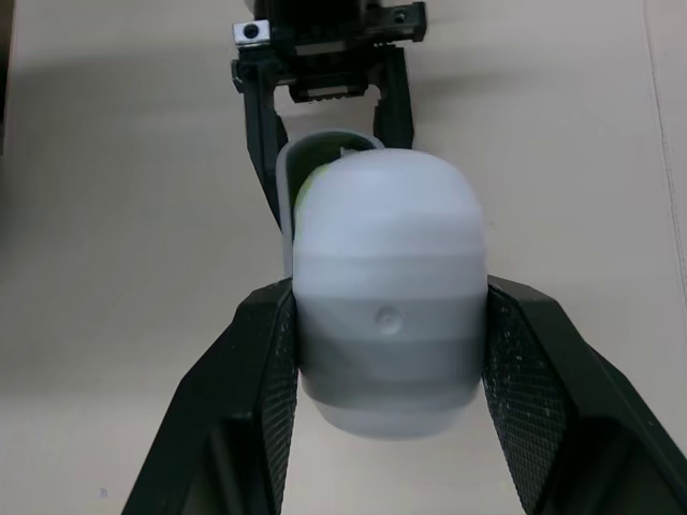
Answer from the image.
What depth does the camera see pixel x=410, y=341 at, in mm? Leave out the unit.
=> 81
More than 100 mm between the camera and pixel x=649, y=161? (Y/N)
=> Y
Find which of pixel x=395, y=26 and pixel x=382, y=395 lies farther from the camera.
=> pixel x=395, y=26
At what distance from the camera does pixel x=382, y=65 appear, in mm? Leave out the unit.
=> 171
